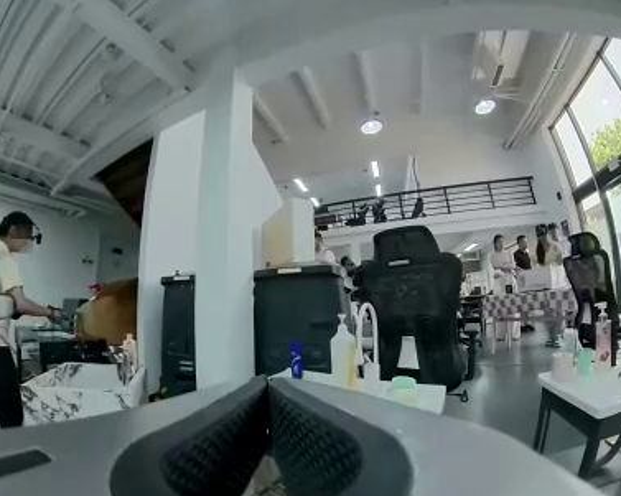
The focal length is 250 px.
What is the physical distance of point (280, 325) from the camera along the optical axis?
1336 millimetres

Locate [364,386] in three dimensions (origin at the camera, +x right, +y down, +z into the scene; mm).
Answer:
(219, 521, 881)

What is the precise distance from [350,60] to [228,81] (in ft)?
14.372

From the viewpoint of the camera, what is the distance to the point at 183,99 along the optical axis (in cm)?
159.8

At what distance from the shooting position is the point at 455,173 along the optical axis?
5.871m

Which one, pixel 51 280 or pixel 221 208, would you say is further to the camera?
pixel 51 280

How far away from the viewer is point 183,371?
4.660 ft

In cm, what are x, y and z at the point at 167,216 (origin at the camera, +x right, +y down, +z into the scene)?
(-119.3, -27.2, 186.5)

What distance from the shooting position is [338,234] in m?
6.321

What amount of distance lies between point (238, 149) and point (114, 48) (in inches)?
51.25

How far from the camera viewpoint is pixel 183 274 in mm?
1522

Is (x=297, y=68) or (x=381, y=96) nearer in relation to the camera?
(x=297, y=68)

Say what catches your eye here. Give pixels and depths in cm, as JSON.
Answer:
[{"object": "bottles", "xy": [345, 355], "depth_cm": 90.5}]

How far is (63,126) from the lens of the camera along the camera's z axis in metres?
1.671

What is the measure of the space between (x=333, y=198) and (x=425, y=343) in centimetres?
626.1

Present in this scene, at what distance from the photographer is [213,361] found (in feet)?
3.548

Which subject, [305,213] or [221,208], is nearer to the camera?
[221,208]

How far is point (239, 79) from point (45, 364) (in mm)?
2306
